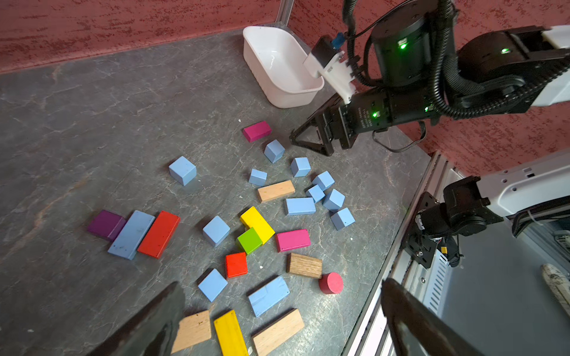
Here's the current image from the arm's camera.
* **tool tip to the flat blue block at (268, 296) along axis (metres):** 0.131
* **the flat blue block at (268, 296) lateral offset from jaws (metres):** left: 0.022
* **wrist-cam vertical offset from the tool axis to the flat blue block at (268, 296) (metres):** down: 0.200
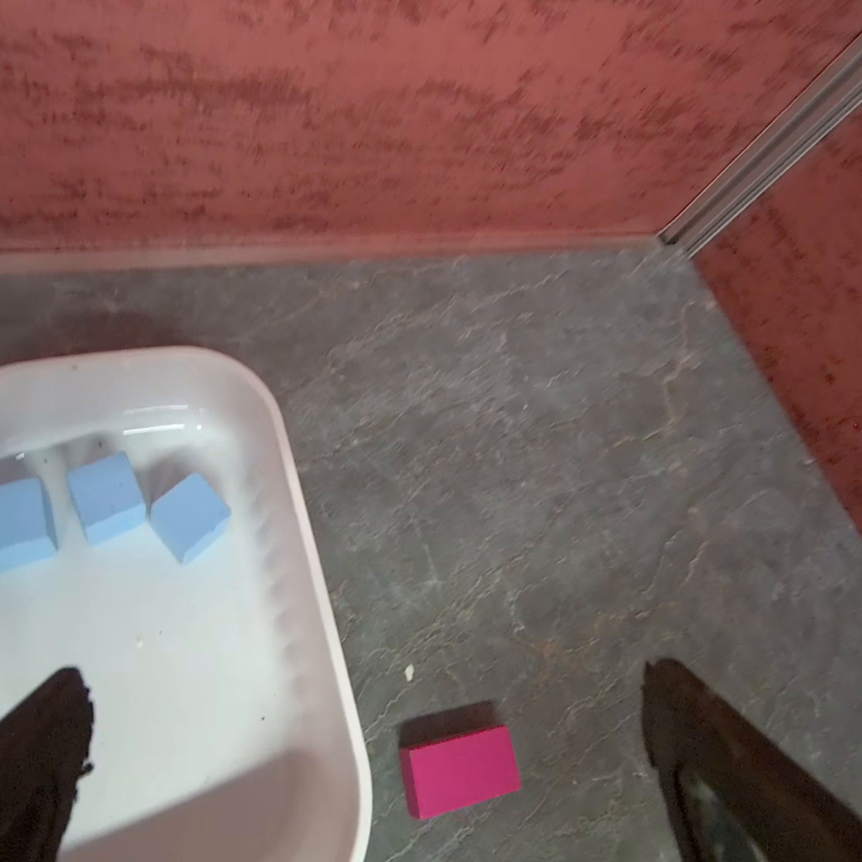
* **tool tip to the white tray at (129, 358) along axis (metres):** 0.197
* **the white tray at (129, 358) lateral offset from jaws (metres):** left: 0.121
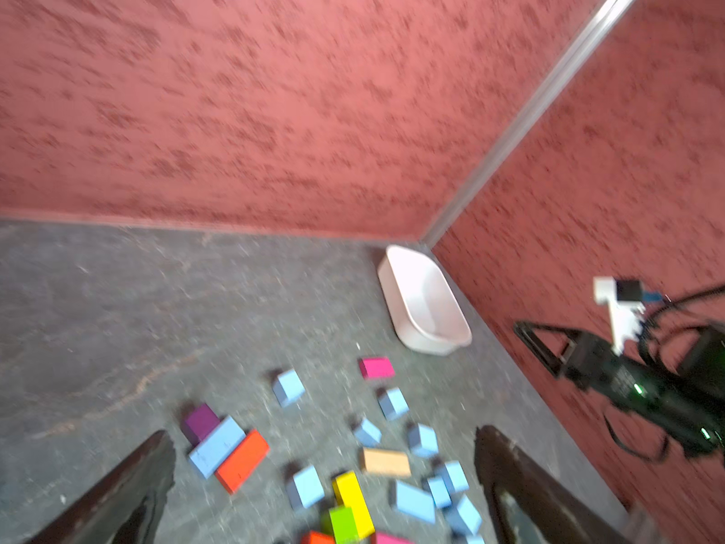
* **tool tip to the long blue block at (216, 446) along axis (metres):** 0.169
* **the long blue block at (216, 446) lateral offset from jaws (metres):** left: 0.126
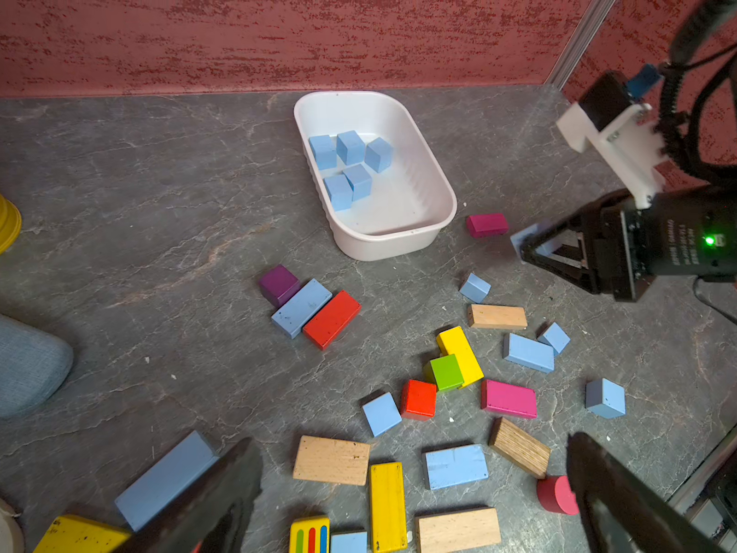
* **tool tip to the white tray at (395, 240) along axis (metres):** 0.269
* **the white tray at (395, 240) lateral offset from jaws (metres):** left: 0.021
